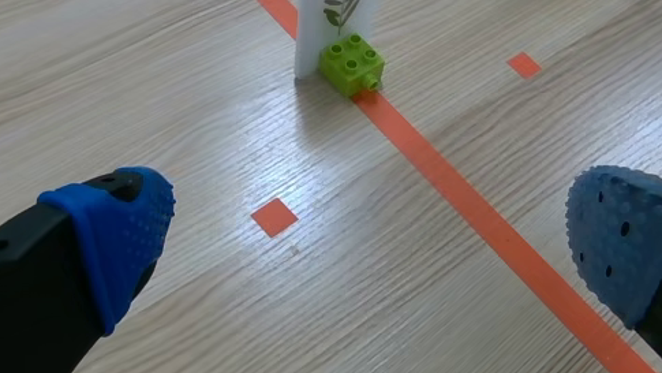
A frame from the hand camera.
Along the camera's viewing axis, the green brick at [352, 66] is 13.9 in out.
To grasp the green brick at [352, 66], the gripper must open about 1.7 in.
